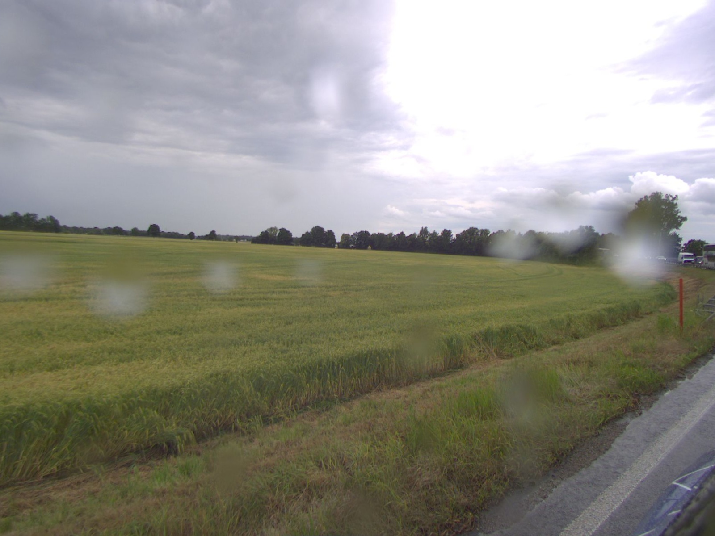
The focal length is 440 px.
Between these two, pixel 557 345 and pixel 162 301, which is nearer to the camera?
pixel 557 345

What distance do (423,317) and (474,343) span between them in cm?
366

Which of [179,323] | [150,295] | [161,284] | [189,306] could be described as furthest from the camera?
[161,284]

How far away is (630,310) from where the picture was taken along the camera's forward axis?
65.7ft

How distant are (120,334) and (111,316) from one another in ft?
8.16

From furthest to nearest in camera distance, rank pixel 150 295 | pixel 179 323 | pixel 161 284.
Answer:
1. pixel 161 284
2. pixel 150 295
3. pixel 179 323

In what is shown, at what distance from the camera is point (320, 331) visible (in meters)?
11.0

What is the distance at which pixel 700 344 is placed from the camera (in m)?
8.30

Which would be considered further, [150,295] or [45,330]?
[150,295]

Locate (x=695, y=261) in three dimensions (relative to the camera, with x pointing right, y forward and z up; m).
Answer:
(58.77, 81.26, 1.03)

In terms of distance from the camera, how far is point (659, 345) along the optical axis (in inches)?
310

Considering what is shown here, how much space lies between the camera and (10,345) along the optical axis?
8324 millimetres

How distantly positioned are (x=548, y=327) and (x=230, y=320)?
9923 millimetres

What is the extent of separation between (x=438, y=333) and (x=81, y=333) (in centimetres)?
797

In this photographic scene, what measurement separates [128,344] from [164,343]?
0.73 metres

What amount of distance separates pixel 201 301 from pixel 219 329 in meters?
5.75

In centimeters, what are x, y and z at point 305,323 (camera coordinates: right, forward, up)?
(-146, 1241, -150)

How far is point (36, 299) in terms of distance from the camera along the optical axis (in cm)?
1413

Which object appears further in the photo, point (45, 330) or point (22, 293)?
point (22, 293)

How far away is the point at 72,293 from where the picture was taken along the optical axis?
15.7 meters

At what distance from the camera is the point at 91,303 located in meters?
13.9

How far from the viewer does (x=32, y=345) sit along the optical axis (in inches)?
329

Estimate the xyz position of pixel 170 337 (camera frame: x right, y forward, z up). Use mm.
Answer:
(-4091, 9502, -1470)
